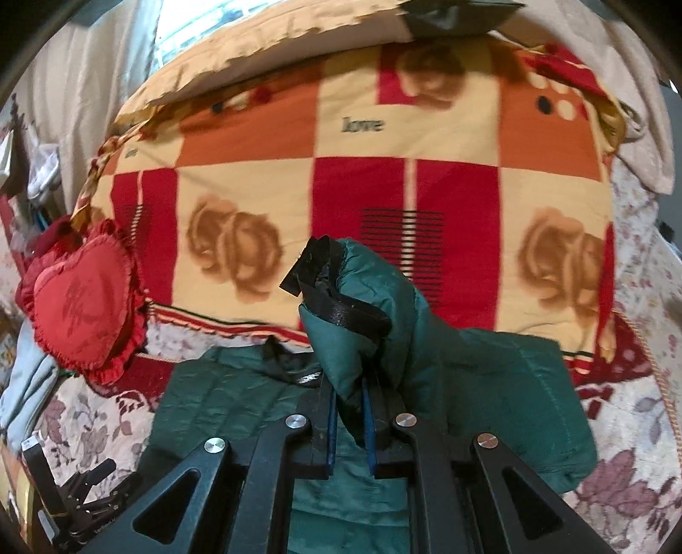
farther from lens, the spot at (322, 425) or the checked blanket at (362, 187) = checked blanket at (362, 187)
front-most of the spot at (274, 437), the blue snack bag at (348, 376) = no blue snack bag in this image
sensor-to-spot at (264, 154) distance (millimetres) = 357
